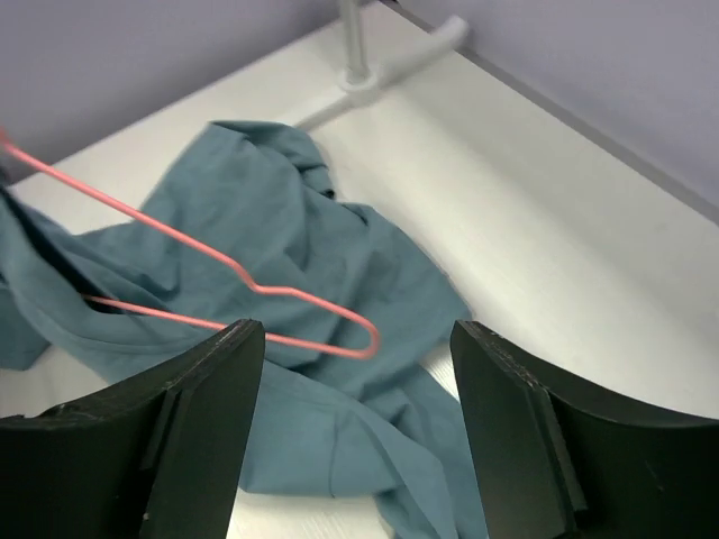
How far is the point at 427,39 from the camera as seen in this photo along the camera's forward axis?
2.075 feet

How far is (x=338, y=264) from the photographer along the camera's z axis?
1.426 feet

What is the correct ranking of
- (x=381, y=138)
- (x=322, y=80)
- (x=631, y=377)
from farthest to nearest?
(x=322, y=80), (x=381, y=138), (x=631, y=377)

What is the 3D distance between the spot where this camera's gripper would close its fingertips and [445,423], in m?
0.250

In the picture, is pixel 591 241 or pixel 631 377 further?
pixel 591 241

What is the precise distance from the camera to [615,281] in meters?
0.427

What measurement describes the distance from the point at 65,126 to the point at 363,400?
1.900 feet

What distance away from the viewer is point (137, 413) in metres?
0.070

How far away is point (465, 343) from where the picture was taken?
0.432 ft

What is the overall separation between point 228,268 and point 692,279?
1.497 ft

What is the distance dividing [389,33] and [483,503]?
72.3 cm

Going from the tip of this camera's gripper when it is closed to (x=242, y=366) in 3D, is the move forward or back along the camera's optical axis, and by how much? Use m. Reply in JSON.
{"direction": "back", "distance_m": 0.023}

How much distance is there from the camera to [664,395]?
367 millimetres

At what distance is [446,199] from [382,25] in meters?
0.377

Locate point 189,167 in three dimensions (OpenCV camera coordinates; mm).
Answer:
(-188, -113, 500)

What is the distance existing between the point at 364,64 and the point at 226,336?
52.8 centimetres

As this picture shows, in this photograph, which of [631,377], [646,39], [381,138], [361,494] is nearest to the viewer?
[361,494]

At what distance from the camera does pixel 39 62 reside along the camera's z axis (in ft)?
1.824

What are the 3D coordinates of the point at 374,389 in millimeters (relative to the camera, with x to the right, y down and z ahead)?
(16, 102, 373)

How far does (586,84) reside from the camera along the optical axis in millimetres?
531

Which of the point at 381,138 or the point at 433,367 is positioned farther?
the point at 381,138

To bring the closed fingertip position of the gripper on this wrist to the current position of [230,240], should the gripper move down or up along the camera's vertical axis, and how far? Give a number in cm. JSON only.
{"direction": "up", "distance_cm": 4.9}

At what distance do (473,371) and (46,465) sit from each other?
0.328ft

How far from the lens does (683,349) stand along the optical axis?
1.264 ft

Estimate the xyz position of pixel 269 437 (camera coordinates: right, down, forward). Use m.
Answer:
(-0.075, 0.147, 0.382)

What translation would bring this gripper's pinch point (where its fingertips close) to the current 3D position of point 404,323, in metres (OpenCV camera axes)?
(0.046, 0.031, 0.263)
